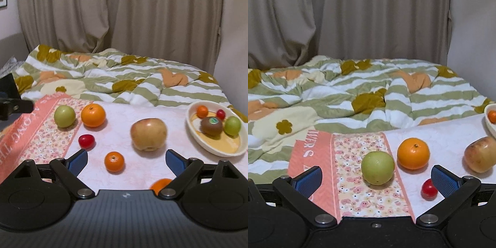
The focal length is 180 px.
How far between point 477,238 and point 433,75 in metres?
1.149

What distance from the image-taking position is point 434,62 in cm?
151.9

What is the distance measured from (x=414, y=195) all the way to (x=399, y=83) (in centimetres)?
69.1

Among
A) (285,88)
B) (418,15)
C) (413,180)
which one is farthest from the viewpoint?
(418,15)

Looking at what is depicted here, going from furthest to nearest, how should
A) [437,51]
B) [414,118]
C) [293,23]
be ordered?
[437,51] → [293,23] → [414,118]

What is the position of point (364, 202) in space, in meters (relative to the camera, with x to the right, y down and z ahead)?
(-0.012, 0.122, 0.258)

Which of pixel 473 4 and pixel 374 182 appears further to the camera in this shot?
pixel 473 4

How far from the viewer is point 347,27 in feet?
4.037

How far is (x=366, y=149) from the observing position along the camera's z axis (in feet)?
1.135

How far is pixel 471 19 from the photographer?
0.991 m

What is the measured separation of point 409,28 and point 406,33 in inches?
2.27

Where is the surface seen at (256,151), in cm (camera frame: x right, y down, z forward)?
(-44.1, 10.2, 56.9)

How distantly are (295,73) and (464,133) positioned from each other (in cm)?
95.4

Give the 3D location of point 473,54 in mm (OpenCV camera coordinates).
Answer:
(738, -520, 1085)

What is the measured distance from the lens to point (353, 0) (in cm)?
109.1

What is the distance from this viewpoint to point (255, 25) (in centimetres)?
90.6

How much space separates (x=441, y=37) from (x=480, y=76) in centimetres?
50.9

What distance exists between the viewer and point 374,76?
1028mm

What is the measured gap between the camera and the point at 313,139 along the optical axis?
15.09 inches

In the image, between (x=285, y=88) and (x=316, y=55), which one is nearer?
(x=285, y=88)

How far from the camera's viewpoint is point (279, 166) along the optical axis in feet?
1.733

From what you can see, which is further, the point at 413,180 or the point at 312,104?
the point at 312,104

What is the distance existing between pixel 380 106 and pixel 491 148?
53.3cm
